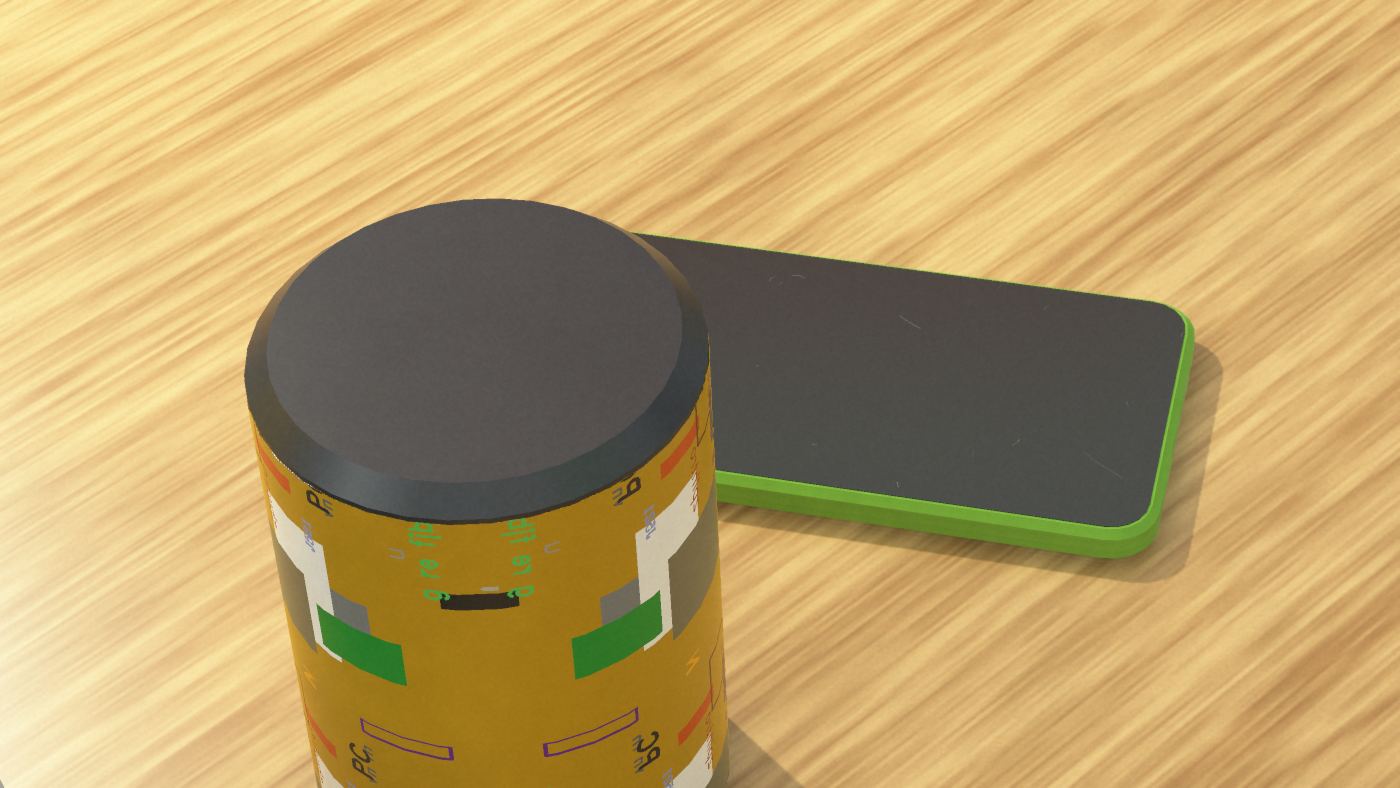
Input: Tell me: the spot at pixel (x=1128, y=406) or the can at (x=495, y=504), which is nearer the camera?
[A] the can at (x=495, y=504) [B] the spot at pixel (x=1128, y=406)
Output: A
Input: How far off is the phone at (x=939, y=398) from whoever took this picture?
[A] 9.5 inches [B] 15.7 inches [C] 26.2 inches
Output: C
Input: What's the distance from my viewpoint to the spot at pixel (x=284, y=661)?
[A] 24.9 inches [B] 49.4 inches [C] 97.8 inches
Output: A
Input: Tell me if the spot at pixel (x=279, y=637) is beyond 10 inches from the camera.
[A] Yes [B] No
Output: A
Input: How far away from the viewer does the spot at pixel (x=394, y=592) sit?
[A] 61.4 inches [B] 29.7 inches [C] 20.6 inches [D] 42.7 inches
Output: C
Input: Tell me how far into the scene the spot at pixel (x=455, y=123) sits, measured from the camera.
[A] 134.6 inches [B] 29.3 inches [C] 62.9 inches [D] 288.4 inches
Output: B
